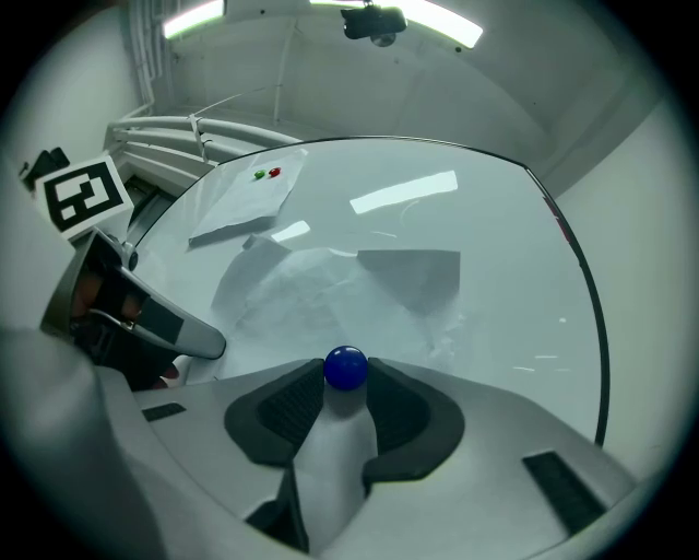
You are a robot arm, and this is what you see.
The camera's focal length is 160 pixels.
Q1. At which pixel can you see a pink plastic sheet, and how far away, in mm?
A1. not visible

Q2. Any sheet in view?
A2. yes

